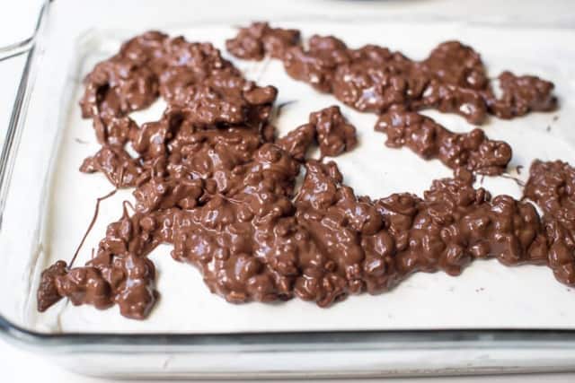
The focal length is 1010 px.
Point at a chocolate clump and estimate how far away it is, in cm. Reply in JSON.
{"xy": [413, 80], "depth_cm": 51.7}
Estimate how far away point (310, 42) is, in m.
0.541
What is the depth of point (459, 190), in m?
0.467
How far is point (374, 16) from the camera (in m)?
0.568
